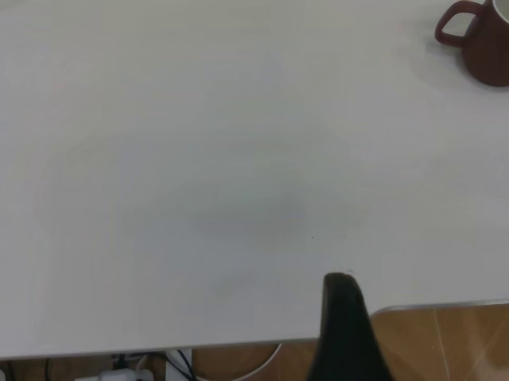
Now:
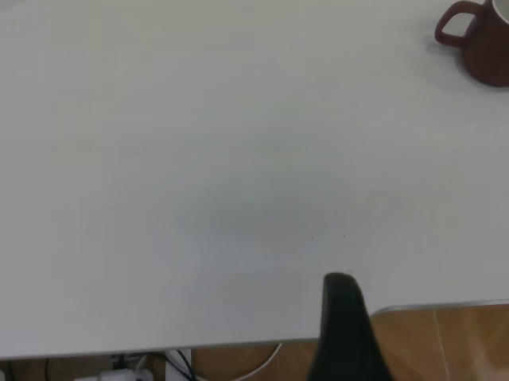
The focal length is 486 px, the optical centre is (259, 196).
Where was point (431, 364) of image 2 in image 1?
[431, 364]
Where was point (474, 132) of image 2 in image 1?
[474, 131]
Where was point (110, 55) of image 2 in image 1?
[110, 54]
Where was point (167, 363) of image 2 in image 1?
[167, 363]
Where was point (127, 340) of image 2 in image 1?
[127, 340]
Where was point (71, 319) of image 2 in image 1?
[71, 319]
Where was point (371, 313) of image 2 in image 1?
[371, 313]
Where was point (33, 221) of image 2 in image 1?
[33, 220]
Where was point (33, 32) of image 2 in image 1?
[32, 31]
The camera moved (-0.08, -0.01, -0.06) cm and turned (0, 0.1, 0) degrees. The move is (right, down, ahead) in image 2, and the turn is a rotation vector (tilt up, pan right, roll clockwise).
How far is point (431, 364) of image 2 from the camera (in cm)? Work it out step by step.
Same point in image 1: (431, 364)
Lens distortion: small
Without the rotation = (431, 364) rotated by (0, -0.1, 0) degrees = (430, 364)
Disparity in x = 430 − 431 = -1 px, too small to triangulate
Depth by eye ≈ 130.3 cm
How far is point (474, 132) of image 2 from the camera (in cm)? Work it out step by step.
Same point in image 1: (474, 131)
Lens distortion: small
Without the rotation = (474, 131) rotated by (0, -0.1, 0) degrees = (473, 131)
Disparity in x = 473 − 474 = -1 px, too small to triangulate
Depth by eye ≈ 52.7 cm
